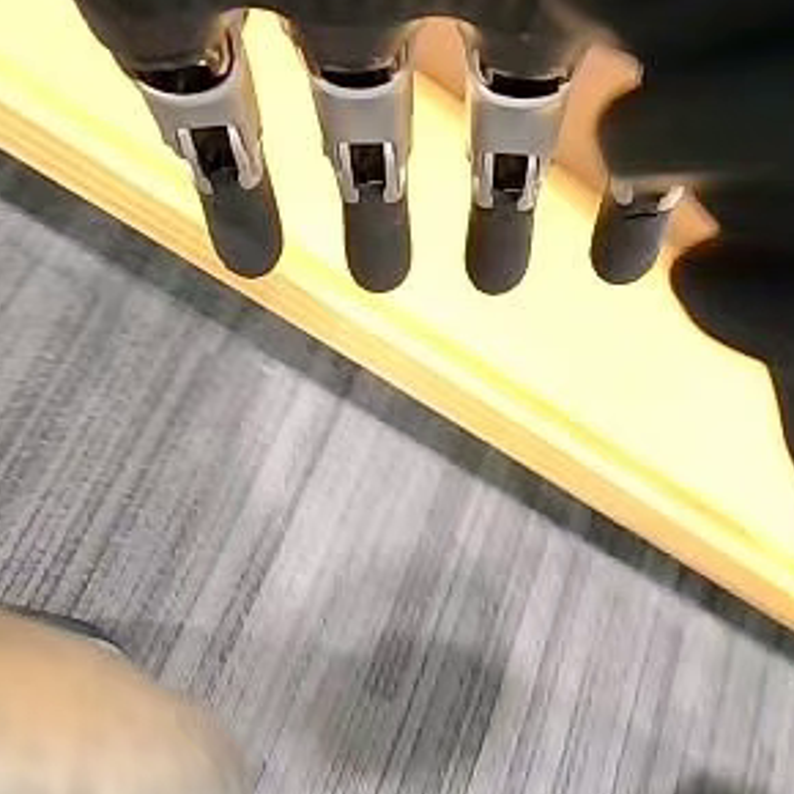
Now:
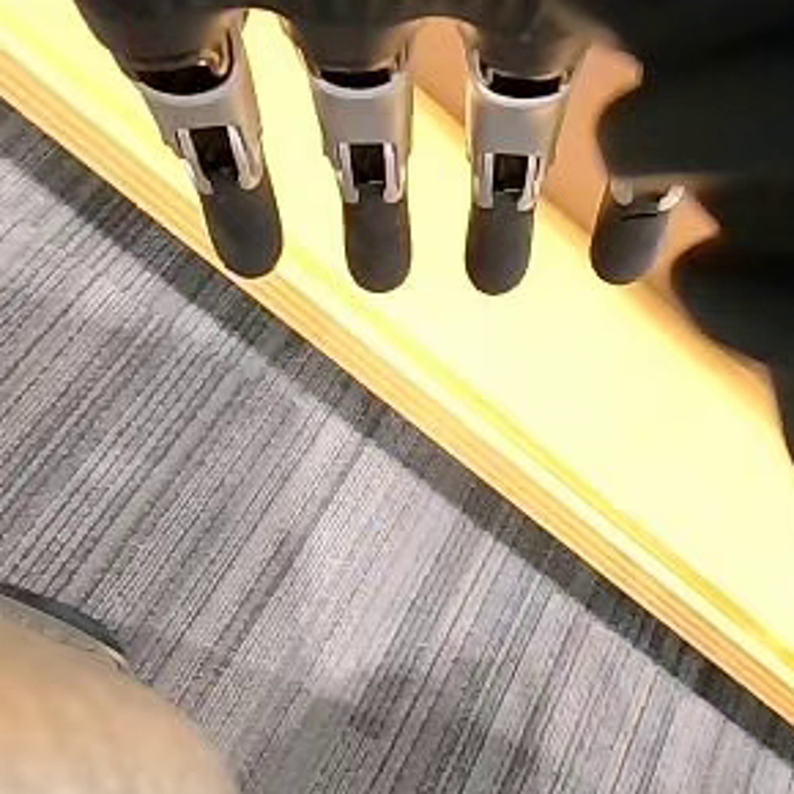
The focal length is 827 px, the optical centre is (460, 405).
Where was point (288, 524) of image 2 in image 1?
[275, 497]
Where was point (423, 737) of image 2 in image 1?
[439, 692]
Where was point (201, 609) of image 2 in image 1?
[197, 596]
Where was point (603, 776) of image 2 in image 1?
[620, 704]
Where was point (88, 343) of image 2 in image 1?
[36, 338]
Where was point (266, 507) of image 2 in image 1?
[250, 484]
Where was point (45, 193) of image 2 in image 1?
out of view
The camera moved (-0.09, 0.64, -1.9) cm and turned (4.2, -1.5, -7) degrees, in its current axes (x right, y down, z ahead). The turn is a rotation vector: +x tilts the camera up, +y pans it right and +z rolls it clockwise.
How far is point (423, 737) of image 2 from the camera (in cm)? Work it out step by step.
In image 1: (439, 692)
Lens distortion: small
Without the rotation = (439, 692) rotated by (-4.2, 1.5, 7) degrees = (421, 758)
Disparity in y = 758 − 737 = 21 px
Pixels from centre = 758 − 405 = 353 px
Depth = (focal length × move down − pixels from centre × move ahead) / disparity = (827 × 0.64 − 353 × (-1.9)) / 21 = (529.28 − (-670.7)) / 21 = 1199.98 / 21 = 57.1 cm
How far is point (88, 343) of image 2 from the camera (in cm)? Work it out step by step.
In image 1: (36, 338)
Lens distortion: small
Without the rotation = (36, 338) rotated by (-4.2, 1.5, 7) degrees = (73, 350)
Disparity in x = 73 − 88 = -15 px
Pixels from centre = 73 − 460 = -387 px
Depth = (focal length × move right − pixels from centre × move ahead) / disparity = (827 × (-0.09) − (-387) × (-1.9)) / (-15) = (-74.43 − 735.3) / (-15) = -809.73 / (-15) = 54.0 cm
